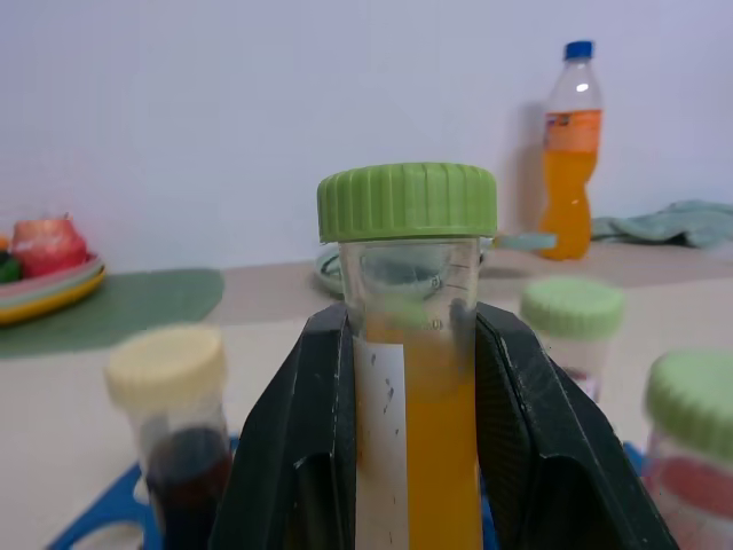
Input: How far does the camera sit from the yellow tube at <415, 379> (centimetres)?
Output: Roughly 8.1 centimetres.
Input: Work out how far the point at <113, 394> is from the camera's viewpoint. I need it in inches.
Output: Approximately 5.1 inches.
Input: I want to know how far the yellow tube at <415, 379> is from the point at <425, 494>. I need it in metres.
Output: The distance is about 0.022 metres.
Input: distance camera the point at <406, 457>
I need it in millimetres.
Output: Somewhere near 82 millimetres.
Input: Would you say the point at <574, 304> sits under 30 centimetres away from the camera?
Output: yes
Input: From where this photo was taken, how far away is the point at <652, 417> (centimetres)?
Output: It's 11.8 centimetres away.
